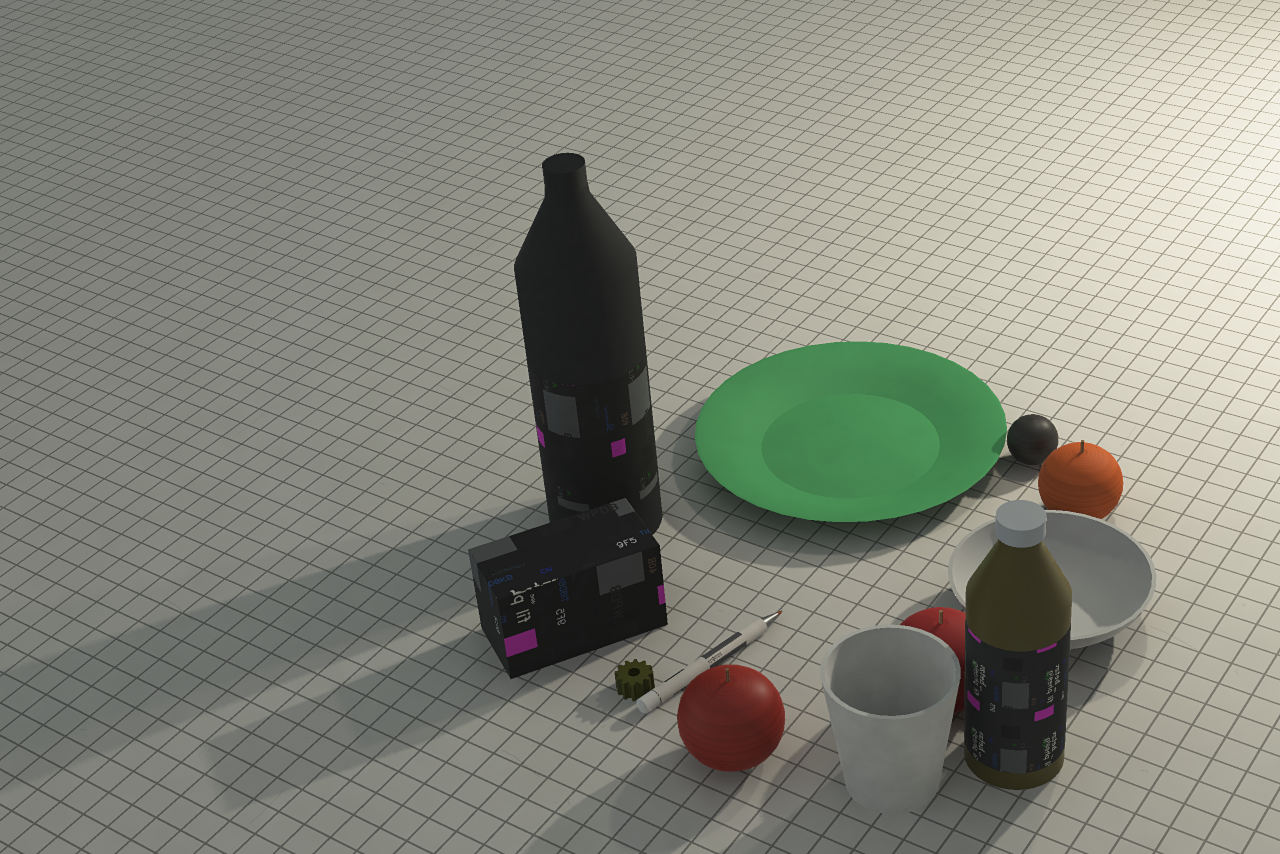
- The gear at (634, 679) is how far from the camera in metres?
- 1.40m
- How far does the box at (569, 587) lie from the point of view of this shot in metres?
- 1.41m
- How far back from the lens is the bottle at (586, 352) in metres?
- 1.43m
- Work out how far the box at (569, 587) is from the plate at (850, 431). I need it in metres.
- 0.33m
- Find the distance between the plate at (850, 431) and the camera. I need it in metres.
- 1.63m
- For this image, determine the depth of point (506, 316). I need it in metres.
- 1.83m
